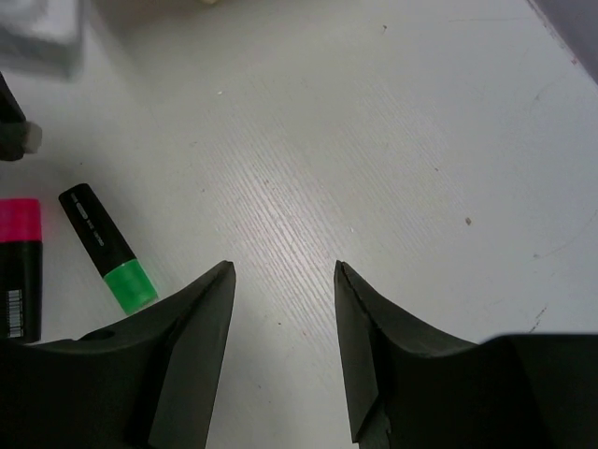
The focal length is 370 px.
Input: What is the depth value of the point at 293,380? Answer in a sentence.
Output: The point at 293,380 has a depth from the camera of 11.3 in.
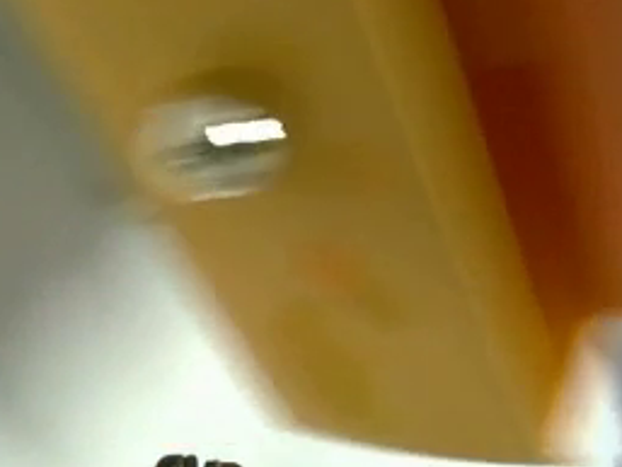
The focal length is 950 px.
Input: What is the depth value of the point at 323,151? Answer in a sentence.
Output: The point at 323,151 has a depth from the camera of 7.0 in.
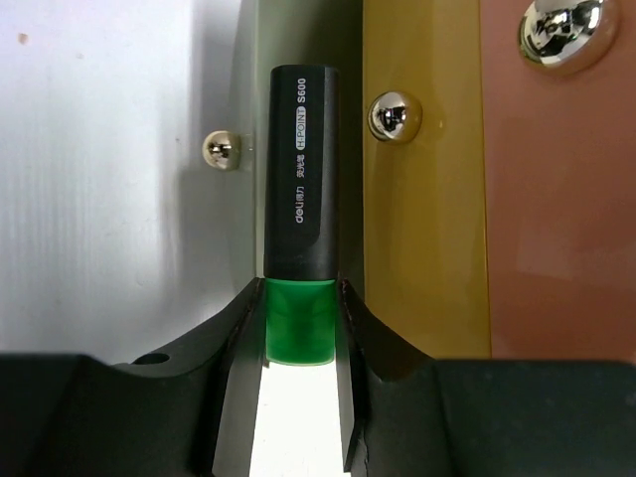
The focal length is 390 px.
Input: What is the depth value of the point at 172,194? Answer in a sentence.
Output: The point at 172,194 has a depth from the camera of 10.2 in.
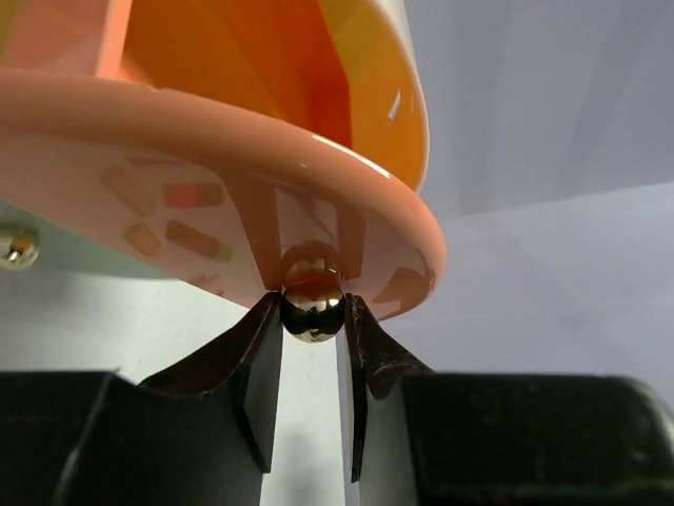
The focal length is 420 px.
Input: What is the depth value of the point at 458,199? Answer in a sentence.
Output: The point at 458,199 has a depth from the camera of 35.8 in.
